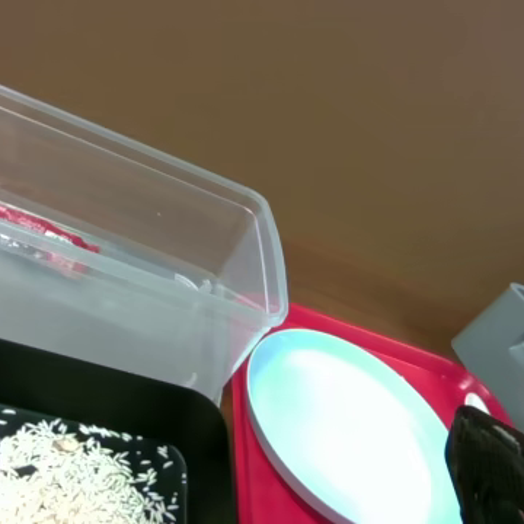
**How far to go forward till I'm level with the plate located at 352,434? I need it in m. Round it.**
0.20 m.

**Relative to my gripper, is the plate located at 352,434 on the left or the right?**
My answer: right.

